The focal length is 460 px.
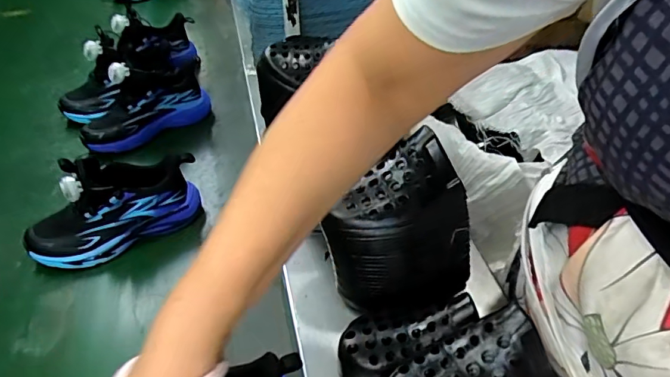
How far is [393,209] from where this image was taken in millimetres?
437

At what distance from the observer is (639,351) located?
262 mm

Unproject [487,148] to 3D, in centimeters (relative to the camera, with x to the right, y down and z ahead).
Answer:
(32.3, -8.5, 97.6)

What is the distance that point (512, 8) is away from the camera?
229 mm

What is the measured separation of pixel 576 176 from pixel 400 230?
0.158 m

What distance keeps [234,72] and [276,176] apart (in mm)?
723

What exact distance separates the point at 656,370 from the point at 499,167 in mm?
642

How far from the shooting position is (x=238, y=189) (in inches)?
10.57

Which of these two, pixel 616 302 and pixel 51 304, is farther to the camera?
pixel 51 304

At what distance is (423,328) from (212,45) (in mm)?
859

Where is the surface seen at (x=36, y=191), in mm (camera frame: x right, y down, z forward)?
(-462, 5, 716)

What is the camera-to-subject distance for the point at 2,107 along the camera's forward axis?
99.9 centimetres

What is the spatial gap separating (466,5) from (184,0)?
131.2 cm

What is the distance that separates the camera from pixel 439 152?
0.440m

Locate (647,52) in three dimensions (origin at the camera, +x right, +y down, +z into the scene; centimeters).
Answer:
(12.4, -5.4, 18.3)

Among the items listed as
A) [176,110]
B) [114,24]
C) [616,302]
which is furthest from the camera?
[114,24]

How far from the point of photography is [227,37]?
3.474ft

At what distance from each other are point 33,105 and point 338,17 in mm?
660

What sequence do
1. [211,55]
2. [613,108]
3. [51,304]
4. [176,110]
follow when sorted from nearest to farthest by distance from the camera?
[613,108]
[51,304]
[176,110]
[211,55]

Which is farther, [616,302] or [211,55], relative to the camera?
[211,55]

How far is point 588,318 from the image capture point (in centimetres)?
29.9

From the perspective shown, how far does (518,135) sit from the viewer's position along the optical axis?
3.179ft

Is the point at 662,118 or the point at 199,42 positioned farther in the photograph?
the point at 199,42
